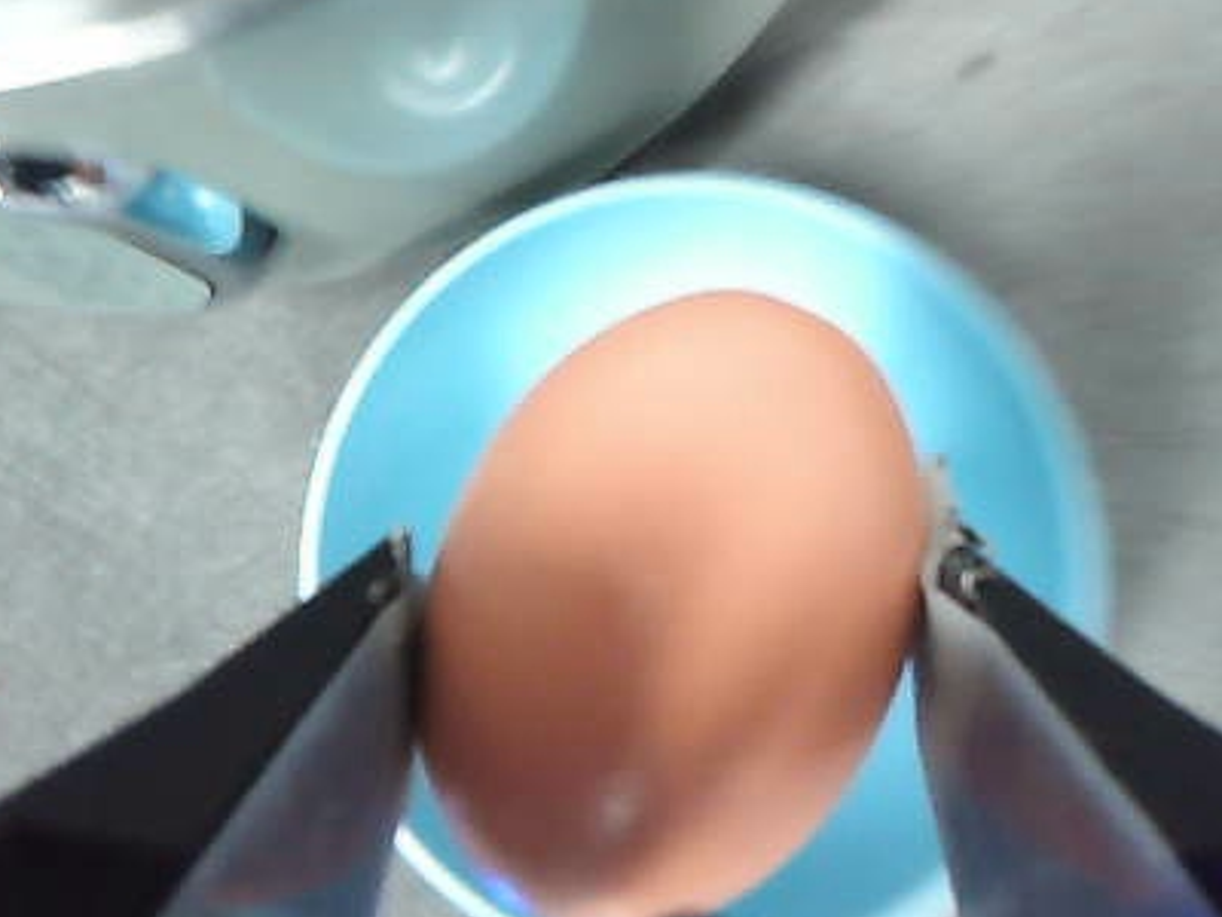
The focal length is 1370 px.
1. Would a 0.02 meters slot accommodate the brown egg @ (x=676, y=582) widthwise?
no
